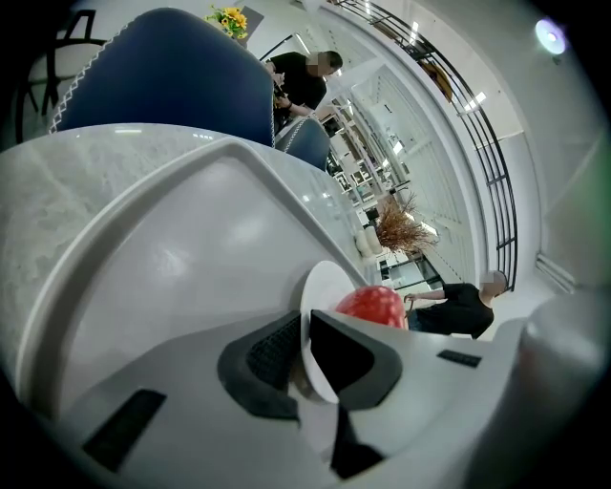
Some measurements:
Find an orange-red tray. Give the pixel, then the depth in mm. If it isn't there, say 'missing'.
missing
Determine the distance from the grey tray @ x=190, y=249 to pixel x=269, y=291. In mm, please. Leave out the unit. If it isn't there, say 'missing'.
67
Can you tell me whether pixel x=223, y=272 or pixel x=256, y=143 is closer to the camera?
pixel x=223, y=272
